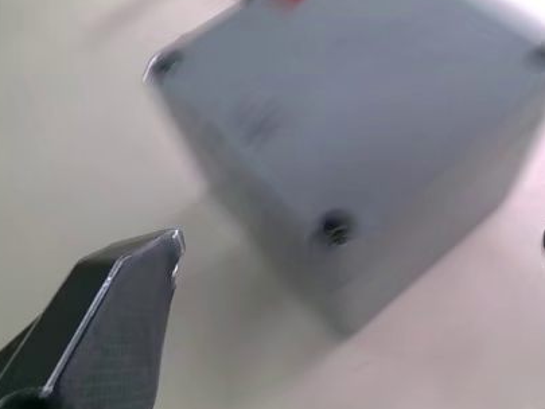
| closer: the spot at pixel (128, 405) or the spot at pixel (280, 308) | the spot at pixel (128, 405) |
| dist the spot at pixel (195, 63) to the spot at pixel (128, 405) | 3.5 in |
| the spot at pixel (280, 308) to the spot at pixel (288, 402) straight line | 1.1 in |
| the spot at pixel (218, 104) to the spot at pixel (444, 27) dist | 2.4 in |
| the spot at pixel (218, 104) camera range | 5.1 in |
